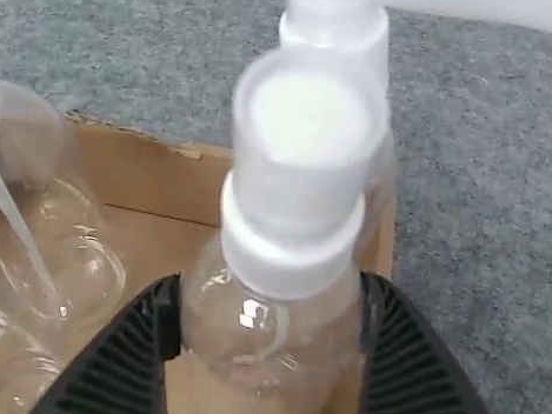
Input: Find which of the point at [112, 369] and the point at [531, 109] lies farther from the camera.
1: the point at [531, 109]
2: the point at [112, 369]
Output: 1
Input: The point at [120, 47] is how far from the camera?
1: 60.0 centimetres
2: 35.8 centimetres
3: 100.6 centimetres
4: 168.5 centimetres
Output: 2
Input: What is the distance between the camera and the point at [379, 306]?
1: 2.2 centimetres
2: 6.6 centimetres
3: 3.8 centimetres
4: 11.6 centimetres
Output: 4
